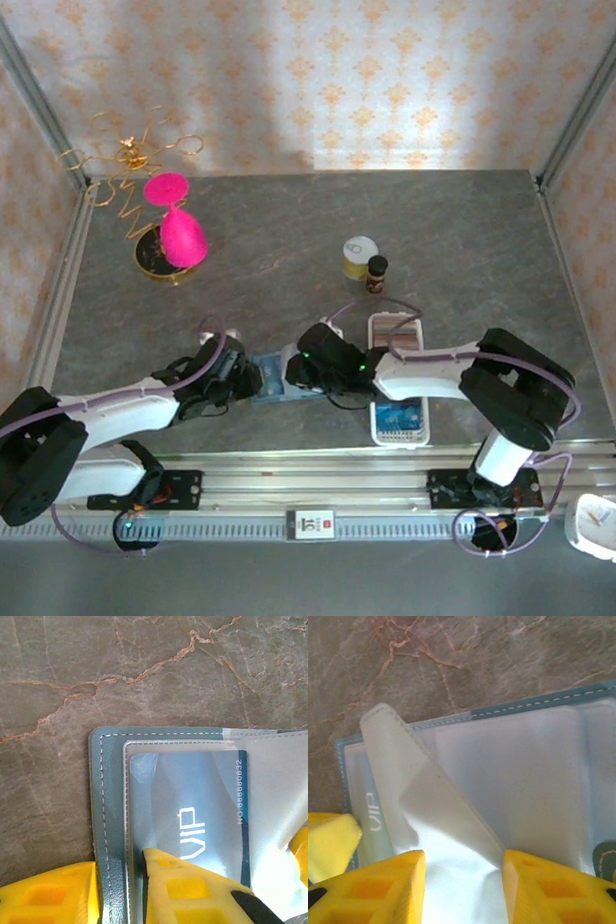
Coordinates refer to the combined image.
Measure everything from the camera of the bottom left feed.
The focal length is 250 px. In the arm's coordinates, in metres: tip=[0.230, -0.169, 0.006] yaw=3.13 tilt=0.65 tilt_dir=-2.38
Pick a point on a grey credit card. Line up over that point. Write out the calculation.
Grey credit card: at (191, 801)
Going straight down, the gripper lands at: (120, 864)
Gap right in the picture ≈ 0.029 m
Gap up in the picture ≈ 0.022 m
Picture right, in the arm's axes = (cos(yaw), sin(yaw)) = (cos(3.13), sin(3.13)) = (-1.000, 0.012)
Picture up, in the arm's axes = (-sin(yaw), cos(yaw)) = (-0.012, -1.000)
Move = gap right × picture right + gap up × picture up = 0.029 × (-1.000, 0.012) + 0.022 × (-0.012, -1.000) = (-0.029, -0.022) m
Target = tip + move = (0.230, -0.169) + (-0.029, -0.022) = (0.201, -0.191) m
Length of the move = √((-0.029)² + (-0.022)²) = 0.036 m
Lined up already (within 0.02 m)? 0.036 ≥ 0.02, so no
